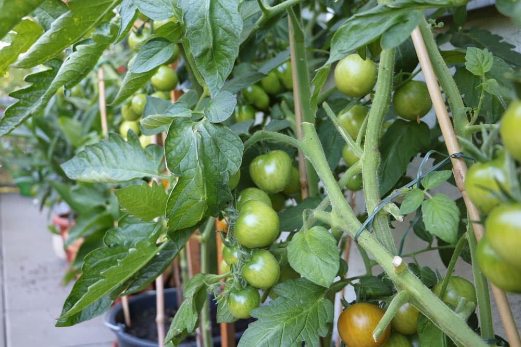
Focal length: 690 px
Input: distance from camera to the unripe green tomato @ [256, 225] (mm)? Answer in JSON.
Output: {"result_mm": 584}
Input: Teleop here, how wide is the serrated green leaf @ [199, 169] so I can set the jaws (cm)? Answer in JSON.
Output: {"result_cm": 5.6}
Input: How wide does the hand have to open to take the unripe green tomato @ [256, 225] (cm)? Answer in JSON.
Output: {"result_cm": 3.8}
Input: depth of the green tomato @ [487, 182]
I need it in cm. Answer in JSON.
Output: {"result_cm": 40.9}
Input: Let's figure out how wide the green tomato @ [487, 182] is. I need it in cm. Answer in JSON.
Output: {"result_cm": 3.6}
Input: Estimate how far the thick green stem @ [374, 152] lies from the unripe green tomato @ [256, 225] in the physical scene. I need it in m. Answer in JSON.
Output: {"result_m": 0.117}
